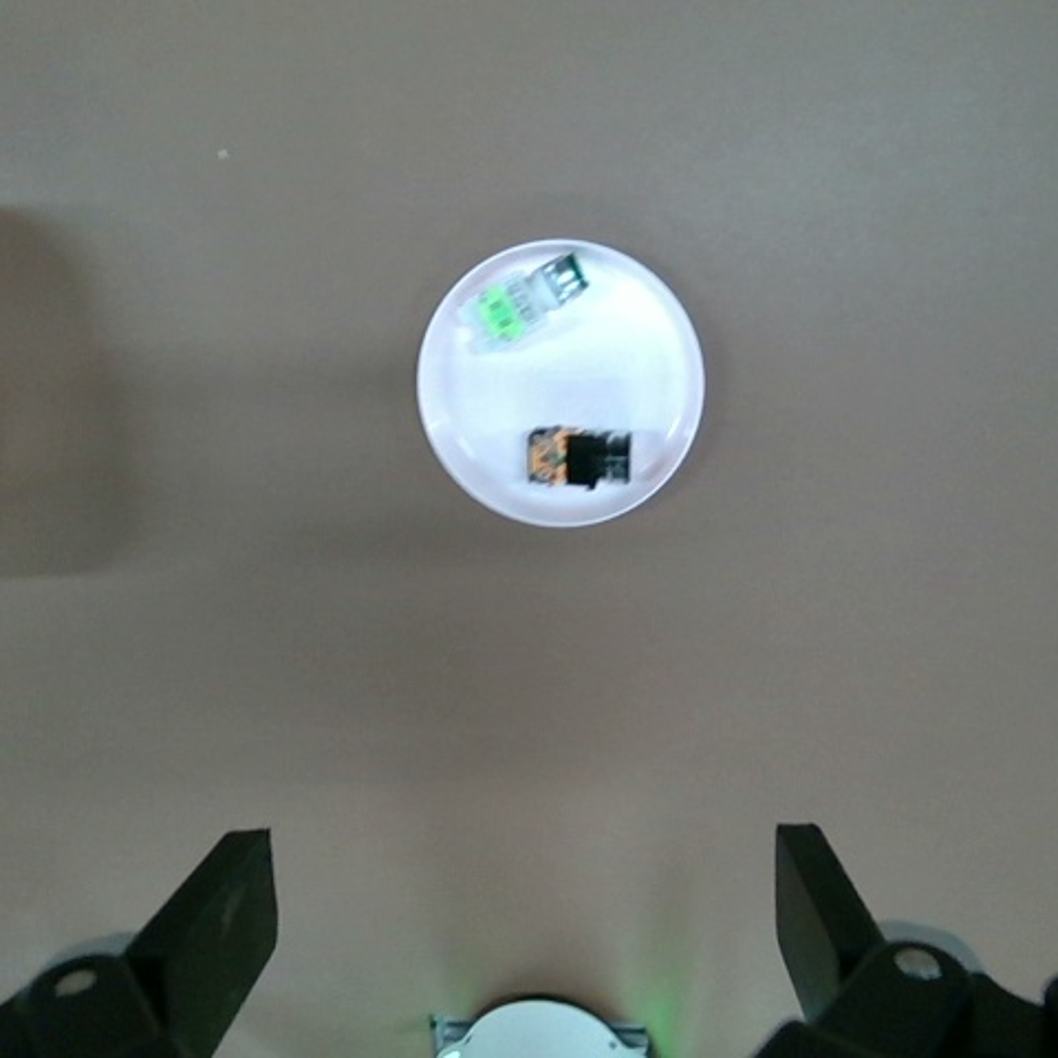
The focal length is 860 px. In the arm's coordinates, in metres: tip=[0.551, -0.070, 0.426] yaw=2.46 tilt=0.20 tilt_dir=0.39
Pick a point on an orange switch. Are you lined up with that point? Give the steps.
Orange switch: at (580, 457)
Going straight down, the gripper lands at: (616, 445)
Offset right in the picture ≈ -0.023 m
Offset up in the picture ≈ -0.007 m
Picture right, in the arm's axes = (cos(yaw), sin(yaw)) = (cos(2.46), sin(2.46)) = (-0.777, 0.630)
Picture up, in the arm's axes = (-sin(yaw), cos(yaw)) = (-0.630, -0.777)
Move = offset right · picture right + offset up · picture up = -0.023 · (-0.777, 0.630) + (-0.007) · (-0.630, -0.777) = (0.022, -0.009) m
New position = tip + move = (0.551, -0.070) + (0.022, -0.009) = (0.573, -0.079) m
Distance to move = √(0.022² + (-0.009)²) = 0.024 m
Lined up (within 0.02 m)? 0.024 ≥ 0.02, so no
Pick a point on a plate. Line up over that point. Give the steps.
Plate: at (644, 353)
Going straight down, the gripper lands at: (616, 445)
Offset right in the picture ≈ 0.016 m
Offset up in the picture ≈ 0.056 m
Picture right, in the arm's axes = (cos(yaw), sin(yaw)) = (cos(2.46), sin(2.46)) = (-0.777, 0.630)
Picture up, in the arm's axes = (-sin(yaw), cos(yaw)) = (-0.630, -0.777)
Move = offset right · picture right + offset up · picture up = 0.016 · (-0.777, 0.630) + 0.056 · (-0.630, -0.777) = (-0.048, -0.033) m
New position = tip + move = (0.551, -0.070) + (-0.048, -0.033) = (0.503, -0.103) m
Distance to move = √((-0.048)² + (-0.033)²) = 0.058 m
Lined up before the move (within 0.02 m)? 0.058 ≥ 0.02, so no
